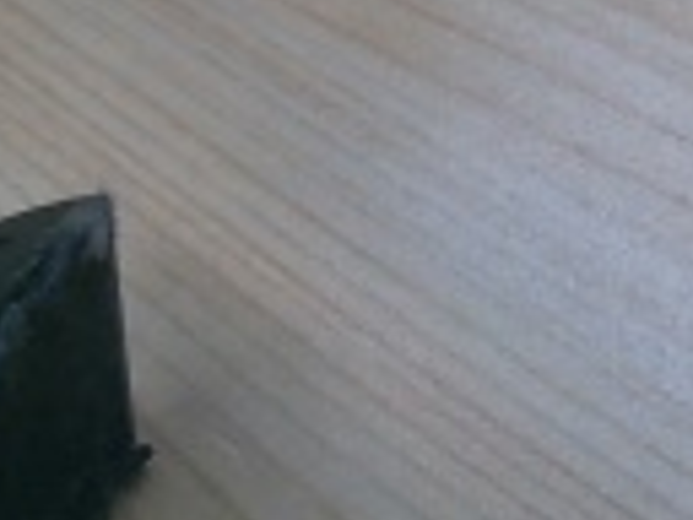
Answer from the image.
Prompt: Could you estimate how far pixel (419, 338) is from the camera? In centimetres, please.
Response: Roughly 11.8 centimetres

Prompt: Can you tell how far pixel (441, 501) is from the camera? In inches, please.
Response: Roughly 4.4 inches

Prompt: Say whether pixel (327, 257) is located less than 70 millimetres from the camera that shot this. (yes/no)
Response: No

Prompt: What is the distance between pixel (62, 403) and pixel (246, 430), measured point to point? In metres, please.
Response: Roughly 0.036 metres

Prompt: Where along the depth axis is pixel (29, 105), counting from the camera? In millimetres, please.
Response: Roughly 133 millimetres

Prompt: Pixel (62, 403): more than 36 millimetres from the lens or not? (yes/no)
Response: Yes

